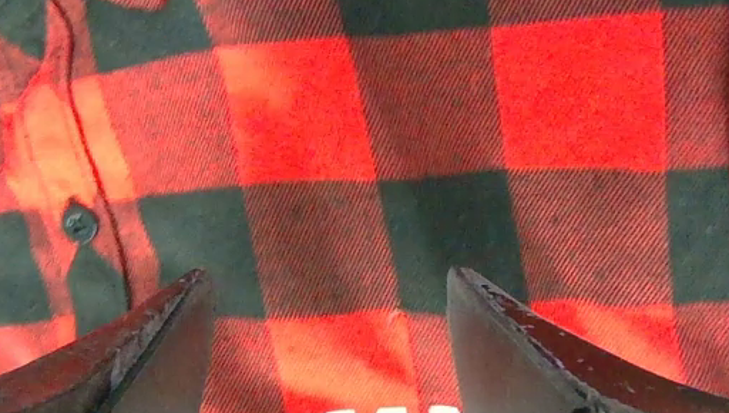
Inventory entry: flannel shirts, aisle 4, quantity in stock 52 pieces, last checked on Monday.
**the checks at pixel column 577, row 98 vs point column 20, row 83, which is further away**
point column 20, row 83

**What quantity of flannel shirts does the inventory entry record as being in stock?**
52 pieces

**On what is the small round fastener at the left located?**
On the fabric garment

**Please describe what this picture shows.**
The picture shows a close view of a red and black checked cloth garment with a dark button at the left, and two dark gripper fingers reaching in from the lower corners.

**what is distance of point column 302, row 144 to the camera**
about 16.3 cm

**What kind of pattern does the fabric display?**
A checked plaid pattern

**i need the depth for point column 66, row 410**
about 6.8 cm

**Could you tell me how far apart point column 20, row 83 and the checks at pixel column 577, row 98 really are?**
about 16.4 cm

